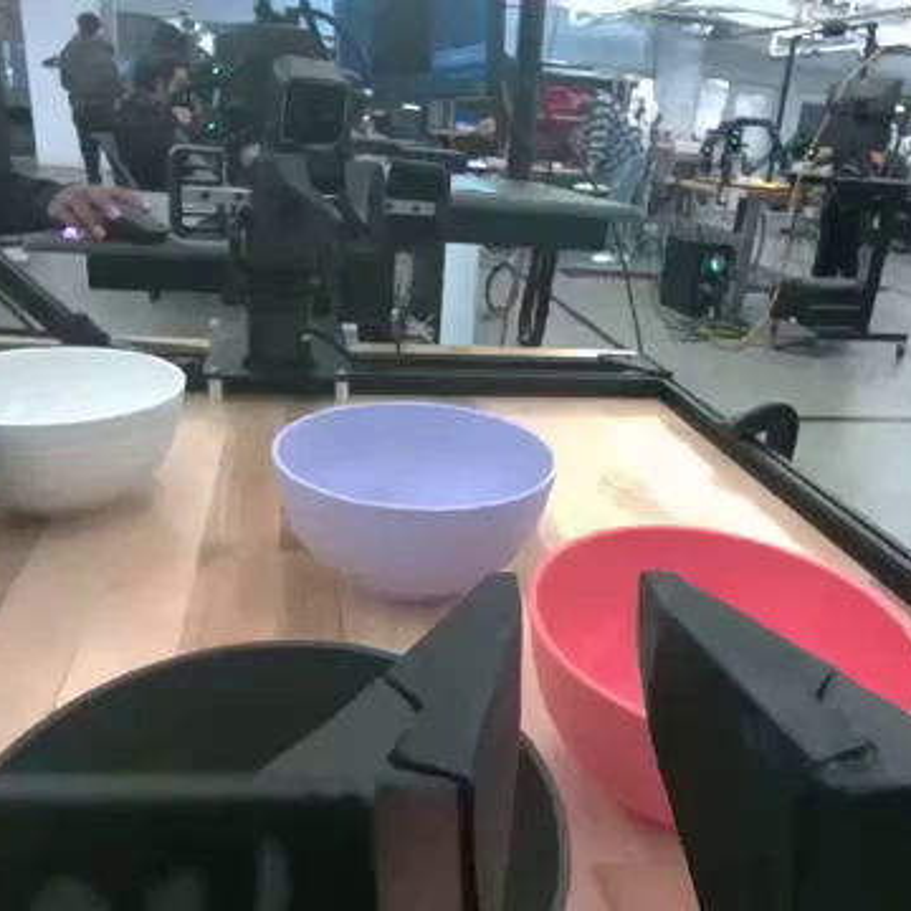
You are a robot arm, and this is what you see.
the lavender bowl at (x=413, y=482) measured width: 12.5 cm
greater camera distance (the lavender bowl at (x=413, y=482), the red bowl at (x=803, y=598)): the lavender bowl
